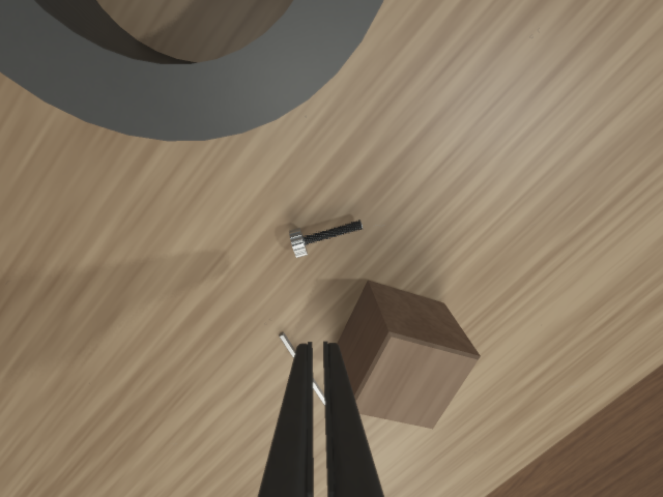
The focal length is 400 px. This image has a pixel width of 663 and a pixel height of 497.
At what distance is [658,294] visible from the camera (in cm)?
21.4

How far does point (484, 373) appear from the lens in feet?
0.731

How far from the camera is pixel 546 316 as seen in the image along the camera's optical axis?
0.211 meters

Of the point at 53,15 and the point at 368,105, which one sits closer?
the point at 53,15

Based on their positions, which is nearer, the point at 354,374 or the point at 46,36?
the point at 46,36

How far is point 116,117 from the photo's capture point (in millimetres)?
103

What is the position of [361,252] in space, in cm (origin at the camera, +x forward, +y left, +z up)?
(18.2, -1.3, -0.2)

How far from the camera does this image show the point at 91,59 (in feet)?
0.318

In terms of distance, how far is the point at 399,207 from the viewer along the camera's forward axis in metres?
0.175

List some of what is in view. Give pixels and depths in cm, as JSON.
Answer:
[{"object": "cube", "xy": [404, 355], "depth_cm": 15.6}, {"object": "bolt", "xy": [319, 235], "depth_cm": 16.8}]

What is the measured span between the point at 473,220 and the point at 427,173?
33mm

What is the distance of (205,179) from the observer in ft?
0.524

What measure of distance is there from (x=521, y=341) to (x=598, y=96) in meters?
0.123

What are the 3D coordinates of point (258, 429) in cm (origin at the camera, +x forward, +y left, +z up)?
(22.0, 4.0, -9.8)

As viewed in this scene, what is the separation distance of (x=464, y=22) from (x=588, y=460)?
1.612 metres

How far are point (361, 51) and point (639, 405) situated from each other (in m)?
1.531

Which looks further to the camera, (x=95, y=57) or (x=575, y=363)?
(x=575, y=363)

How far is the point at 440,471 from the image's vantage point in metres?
0.254
